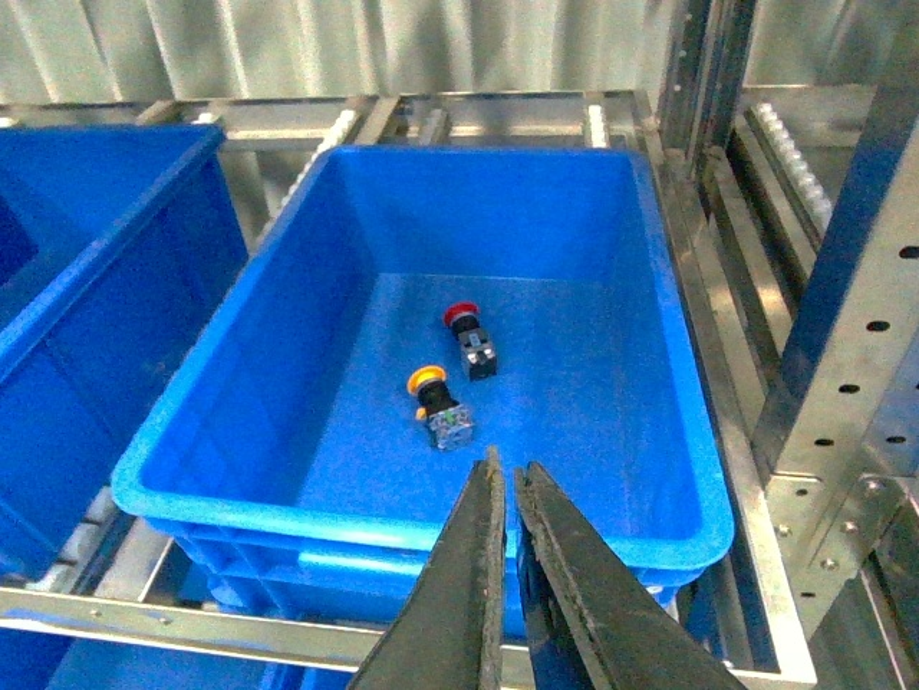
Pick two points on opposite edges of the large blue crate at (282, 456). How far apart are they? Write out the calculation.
Physical size ≈ 33.0 cm
Edges: (162, 398), (693, 362)
Apparent size = √((693 - 162)² + (398 - 362)²) = 532 px
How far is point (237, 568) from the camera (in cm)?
33.9
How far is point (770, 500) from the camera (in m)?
0.444
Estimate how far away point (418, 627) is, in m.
0.063
